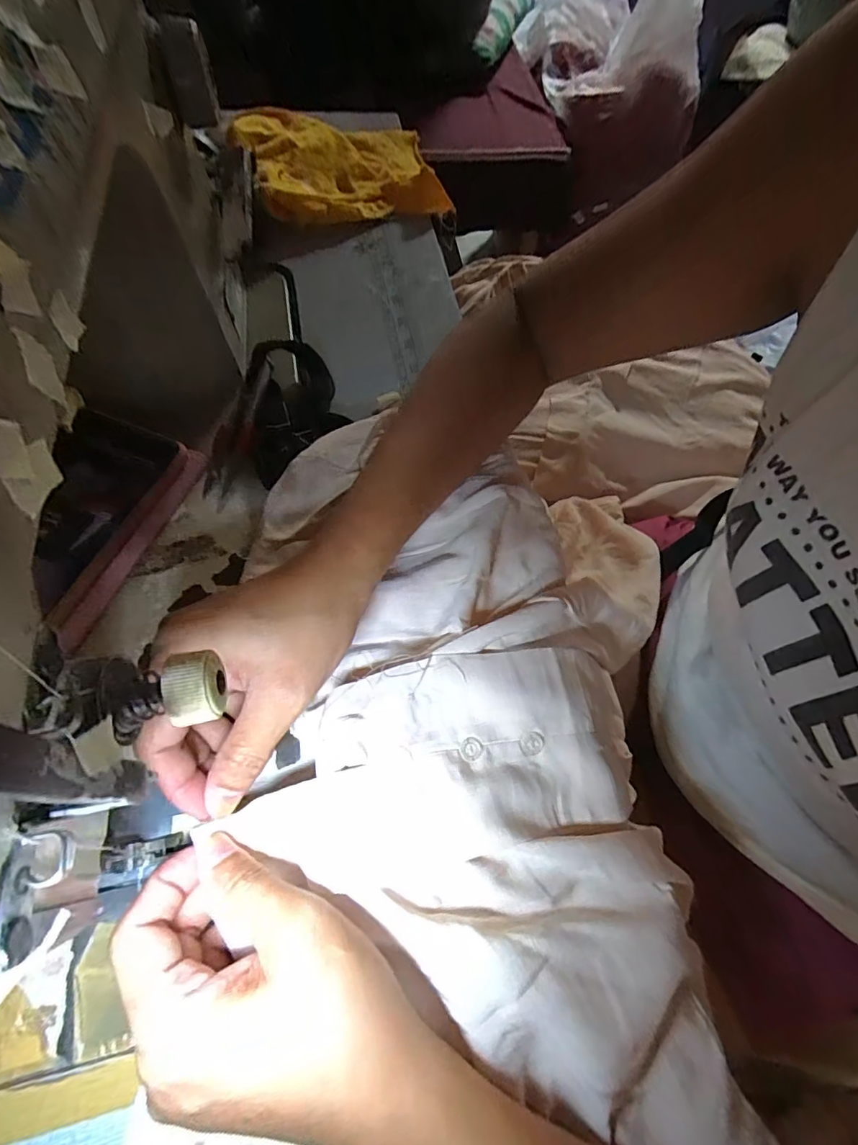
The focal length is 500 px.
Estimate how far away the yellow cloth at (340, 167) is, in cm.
44.5
